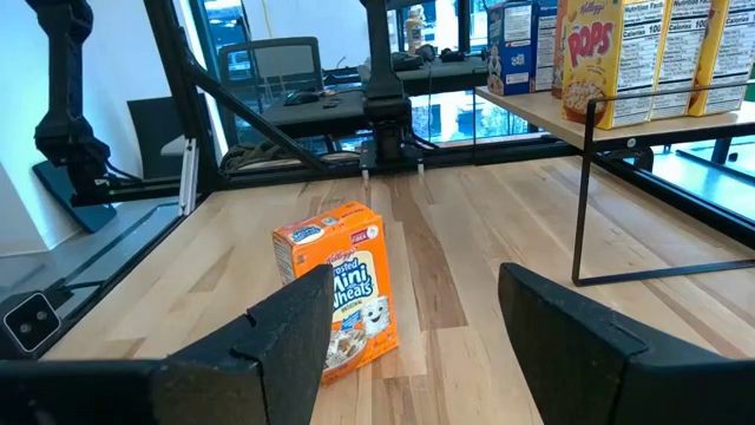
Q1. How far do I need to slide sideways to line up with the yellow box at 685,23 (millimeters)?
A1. 240 right

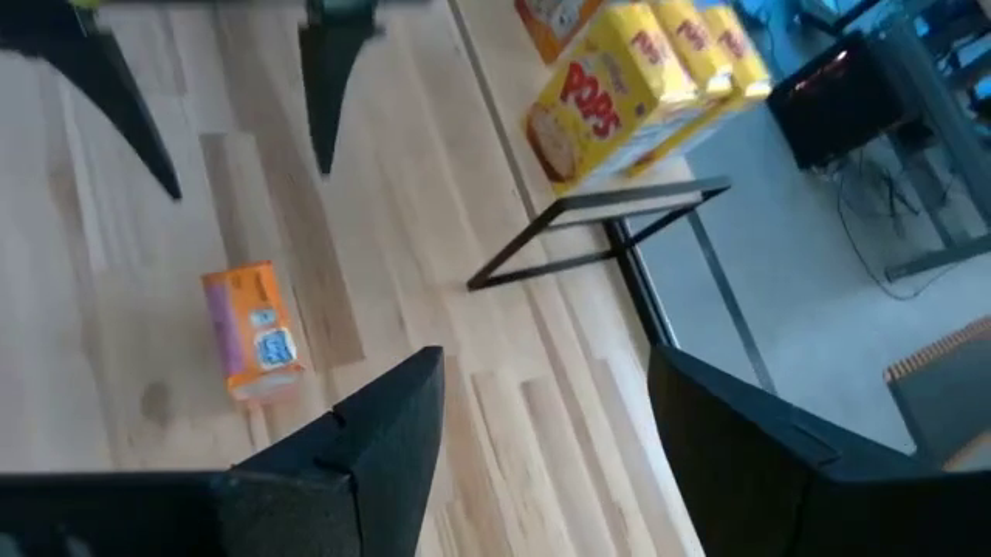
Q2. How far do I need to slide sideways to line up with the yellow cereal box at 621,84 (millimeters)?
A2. 62 right

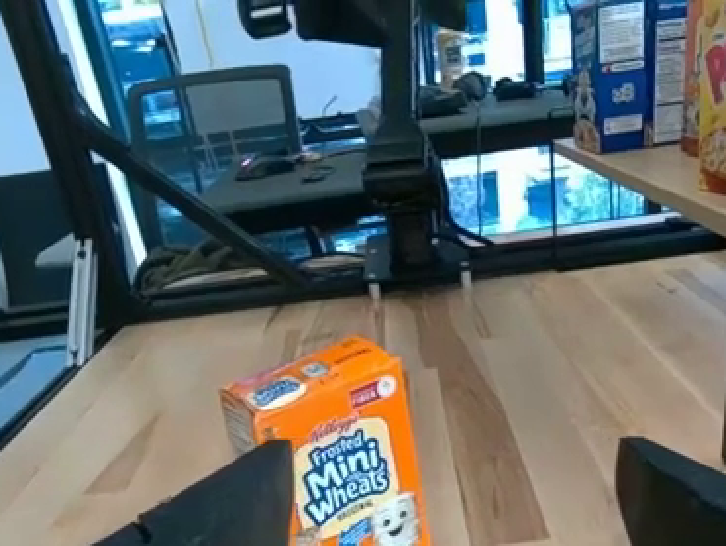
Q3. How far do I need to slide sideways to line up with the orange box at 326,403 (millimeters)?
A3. 43 left

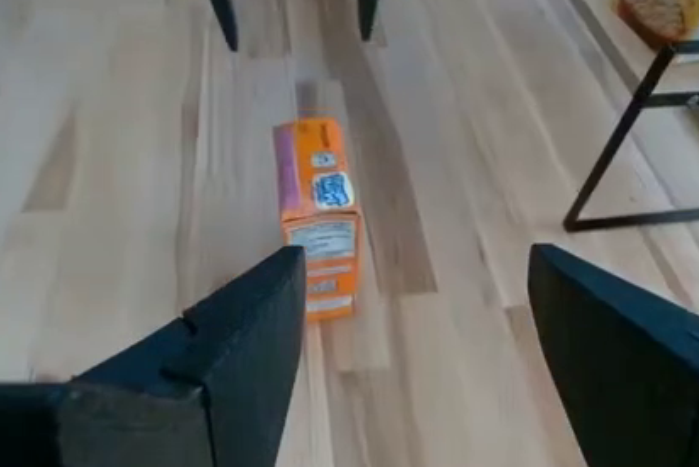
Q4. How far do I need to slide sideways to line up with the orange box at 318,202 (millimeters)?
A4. 39 left

